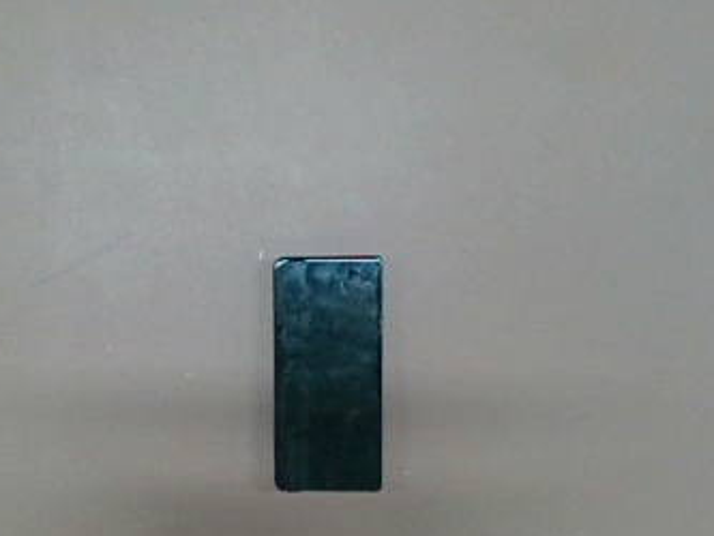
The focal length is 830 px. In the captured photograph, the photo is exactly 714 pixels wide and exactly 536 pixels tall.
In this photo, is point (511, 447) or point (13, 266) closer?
point (13, 266)

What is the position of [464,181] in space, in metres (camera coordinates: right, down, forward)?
(0.068, -0.056, 0.568)

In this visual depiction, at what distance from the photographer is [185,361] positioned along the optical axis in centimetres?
54.4

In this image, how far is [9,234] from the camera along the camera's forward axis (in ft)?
1.731

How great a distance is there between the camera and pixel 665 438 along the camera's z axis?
23.09 inches

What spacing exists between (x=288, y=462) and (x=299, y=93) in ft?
0.798

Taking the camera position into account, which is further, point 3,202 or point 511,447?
point 511,447

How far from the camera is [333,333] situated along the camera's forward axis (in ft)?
1.806

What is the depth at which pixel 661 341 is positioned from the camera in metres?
0.586

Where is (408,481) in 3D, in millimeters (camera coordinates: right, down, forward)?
(34, 146, 564)

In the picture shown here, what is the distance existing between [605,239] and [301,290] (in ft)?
0.674

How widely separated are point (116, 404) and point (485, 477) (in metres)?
0.255

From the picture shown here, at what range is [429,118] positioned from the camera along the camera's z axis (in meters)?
0.564

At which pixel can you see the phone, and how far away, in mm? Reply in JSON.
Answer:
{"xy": [326, 374], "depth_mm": 550}

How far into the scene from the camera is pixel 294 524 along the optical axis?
0.554 m

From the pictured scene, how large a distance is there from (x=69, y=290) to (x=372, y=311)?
201mm

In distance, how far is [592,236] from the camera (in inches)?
22.80
